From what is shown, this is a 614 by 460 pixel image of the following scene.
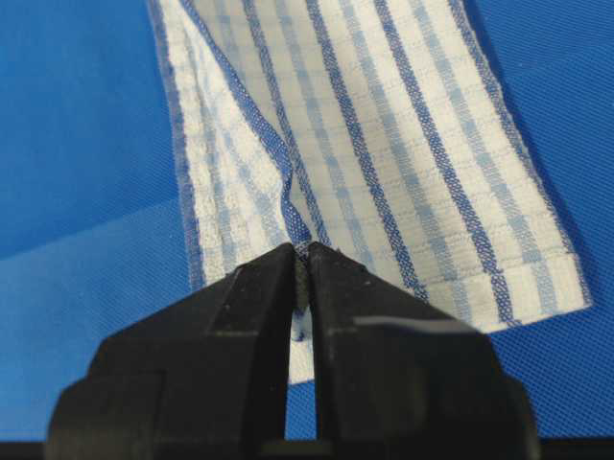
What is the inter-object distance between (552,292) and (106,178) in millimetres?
181

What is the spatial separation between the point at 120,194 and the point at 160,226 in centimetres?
2.6

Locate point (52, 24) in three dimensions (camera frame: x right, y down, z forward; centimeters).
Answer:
(-12.4, -10.6, 30.7)

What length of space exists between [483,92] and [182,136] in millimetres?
120

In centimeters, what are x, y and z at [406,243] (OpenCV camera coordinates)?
(3.7, 0.2, 22.1)

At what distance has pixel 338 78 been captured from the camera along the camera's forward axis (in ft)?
0.83

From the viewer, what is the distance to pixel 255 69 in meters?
0.26

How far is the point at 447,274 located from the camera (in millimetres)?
213

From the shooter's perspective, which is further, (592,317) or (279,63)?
(279,63)

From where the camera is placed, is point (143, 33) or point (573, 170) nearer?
point (573, 170)

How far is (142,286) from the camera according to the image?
0.796ft

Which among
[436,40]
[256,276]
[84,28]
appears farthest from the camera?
[84,28]

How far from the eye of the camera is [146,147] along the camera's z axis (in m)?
0.27

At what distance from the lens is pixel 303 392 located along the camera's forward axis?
8.40 inches

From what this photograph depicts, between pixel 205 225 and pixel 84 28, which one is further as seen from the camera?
pixel 84 28

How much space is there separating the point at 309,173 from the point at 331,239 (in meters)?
0.03

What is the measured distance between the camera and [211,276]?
231 millimetres

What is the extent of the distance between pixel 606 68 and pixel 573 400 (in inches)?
4.61

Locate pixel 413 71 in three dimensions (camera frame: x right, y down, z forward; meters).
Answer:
(0.043, -0.065, 0.242)

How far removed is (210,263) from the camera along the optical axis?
0.23 m

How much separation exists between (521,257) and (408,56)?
92 millimetres

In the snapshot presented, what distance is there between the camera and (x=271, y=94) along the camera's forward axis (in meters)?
0.25

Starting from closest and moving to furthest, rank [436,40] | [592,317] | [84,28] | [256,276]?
[256,276] < [592,317] < [436,40] < [84,28]
